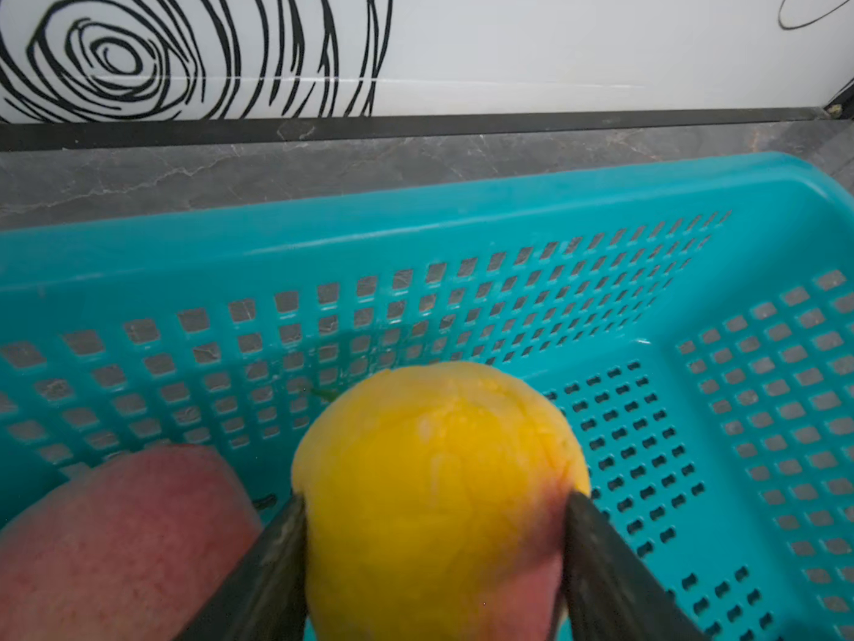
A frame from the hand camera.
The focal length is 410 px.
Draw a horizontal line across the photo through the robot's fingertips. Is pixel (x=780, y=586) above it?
No.
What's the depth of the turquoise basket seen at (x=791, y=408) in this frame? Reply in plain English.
Maybe 7.6 inches.
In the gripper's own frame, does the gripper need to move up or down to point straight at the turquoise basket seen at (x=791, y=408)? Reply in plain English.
Move the gripper down.
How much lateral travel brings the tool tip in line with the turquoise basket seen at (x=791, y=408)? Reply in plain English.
Close to 6.6 inches to the right.
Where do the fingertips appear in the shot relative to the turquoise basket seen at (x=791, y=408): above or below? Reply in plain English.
In the shot, the fingertips are below the turquoise basket seen at (x=791, y=408).
